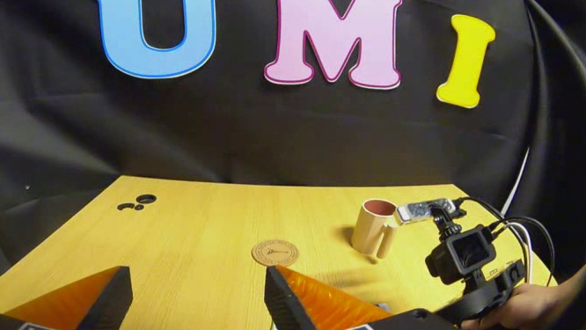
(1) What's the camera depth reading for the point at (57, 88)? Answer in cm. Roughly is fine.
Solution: 49cm
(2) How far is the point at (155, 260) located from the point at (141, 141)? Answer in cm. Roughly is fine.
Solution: 37cm
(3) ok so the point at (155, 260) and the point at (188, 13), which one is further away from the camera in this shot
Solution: The point at (188, 13)
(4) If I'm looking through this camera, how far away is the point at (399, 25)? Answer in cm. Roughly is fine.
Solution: 63cm
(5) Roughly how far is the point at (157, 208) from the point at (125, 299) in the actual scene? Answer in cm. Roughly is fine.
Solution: 55cm
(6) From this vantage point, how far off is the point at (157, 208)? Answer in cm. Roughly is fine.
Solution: 61cm
